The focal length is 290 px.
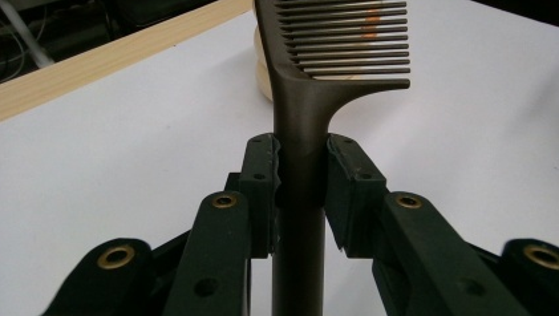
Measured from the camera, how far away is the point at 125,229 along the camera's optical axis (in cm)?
19.4

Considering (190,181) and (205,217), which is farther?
(190,181)

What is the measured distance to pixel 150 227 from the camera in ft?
0.641

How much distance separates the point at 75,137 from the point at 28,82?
0.489ft

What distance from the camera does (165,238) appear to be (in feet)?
0.628

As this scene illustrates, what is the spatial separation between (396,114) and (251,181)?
9.29 inches

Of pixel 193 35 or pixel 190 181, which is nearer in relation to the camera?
pixel 190 181

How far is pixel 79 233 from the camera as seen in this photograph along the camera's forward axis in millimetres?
191

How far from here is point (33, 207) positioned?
0.202 m

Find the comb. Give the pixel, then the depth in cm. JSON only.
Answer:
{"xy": [300, 141], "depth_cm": 9.8}

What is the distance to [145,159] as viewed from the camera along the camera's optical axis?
0.759ft

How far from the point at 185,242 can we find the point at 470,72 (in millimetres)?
365

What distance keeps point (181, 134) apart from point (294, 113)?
0.177m

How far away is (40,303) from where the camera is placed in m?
0.165

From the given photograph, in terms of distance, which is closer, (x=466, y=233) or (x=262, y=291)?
(x=262, y=291)

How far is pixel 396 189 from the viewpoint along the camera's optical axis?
0.727 ft

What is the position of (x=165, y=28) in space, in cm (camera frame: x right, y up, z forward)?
(-16.0, 18.2, 40.4)

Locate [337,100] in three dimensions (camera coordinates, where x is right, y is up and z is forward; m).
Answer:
(0.020, 0.019, 0.097)
